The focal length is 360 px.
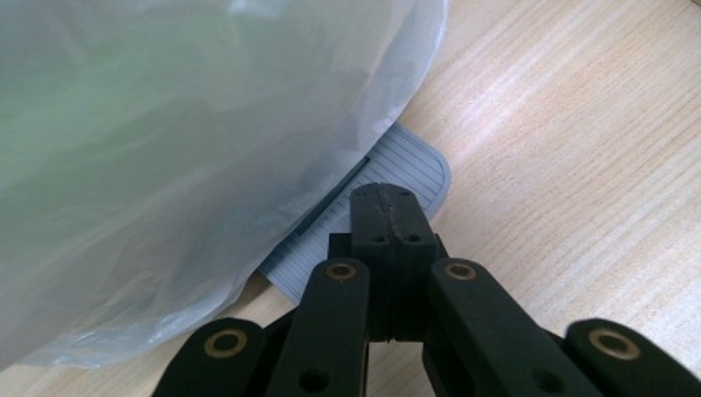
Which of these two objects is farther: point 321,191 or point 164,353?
point 164,353

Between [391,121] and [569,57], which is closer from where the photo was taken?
[391,121]

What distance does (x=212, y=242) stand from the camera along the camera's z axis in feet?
0.30

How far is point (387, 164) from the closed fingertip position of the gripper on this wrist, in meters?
0.02

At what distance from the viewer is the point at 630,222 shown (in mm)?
106

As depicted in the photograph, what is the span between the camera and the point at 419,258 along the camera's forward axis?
7.4 cm

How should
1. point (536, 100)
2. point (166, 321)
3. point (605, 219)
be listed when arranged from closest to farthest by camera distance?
point (166, 321) → point (605, 219) → point (536, 100)

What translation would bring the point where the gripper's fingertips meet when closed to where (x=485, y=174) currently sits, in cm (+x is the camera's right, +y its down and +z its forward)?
(3.7, -1.5, 1.2)

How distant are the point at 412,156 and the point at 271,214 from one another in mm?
55

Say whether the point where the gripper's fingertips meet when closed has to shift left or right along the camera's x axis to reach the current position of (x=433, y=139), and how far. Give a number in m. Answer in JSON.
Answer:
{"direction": "right", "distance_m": 0.021}

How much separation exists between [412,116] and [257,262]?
0.09 metres

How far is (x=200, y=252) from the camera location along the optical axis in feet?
0.30

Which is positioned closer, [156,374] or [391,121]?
[391,121]

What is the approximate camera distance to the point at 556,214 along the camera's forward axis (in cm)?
11.2

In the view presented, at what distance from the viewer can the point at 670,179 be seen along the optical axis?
109 millimetres

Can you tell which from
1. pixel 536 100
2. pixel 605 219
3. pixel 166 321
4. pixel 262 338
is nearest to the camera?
pixel 262 338

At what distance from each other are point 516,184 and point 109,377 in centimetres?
15.8

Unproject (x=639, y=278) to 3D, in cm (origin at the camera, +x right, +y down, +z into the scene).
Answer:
(8.1, 2.3, 10.0)

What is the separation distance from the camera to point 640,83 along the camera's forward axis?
4.89 inches

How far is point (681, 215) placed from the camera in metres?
0.10

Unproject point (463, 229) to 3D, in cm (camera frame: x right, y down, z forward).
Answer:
(3.8, 1.0, 11.8)

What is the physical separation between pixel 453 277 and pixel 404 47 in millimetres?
57

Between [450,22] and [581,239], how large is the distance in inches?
4.22

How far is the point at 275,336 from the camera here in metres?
0.06

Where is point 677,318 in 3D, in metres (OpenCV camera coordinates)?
(0.086, 0.032, 0.094)

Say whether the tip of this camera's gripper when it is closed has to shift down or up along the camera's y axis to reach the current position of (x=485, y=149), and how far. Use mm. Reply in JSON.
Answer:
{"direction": "up", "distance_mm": 24}

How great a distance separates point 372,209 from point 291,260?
0.03 m
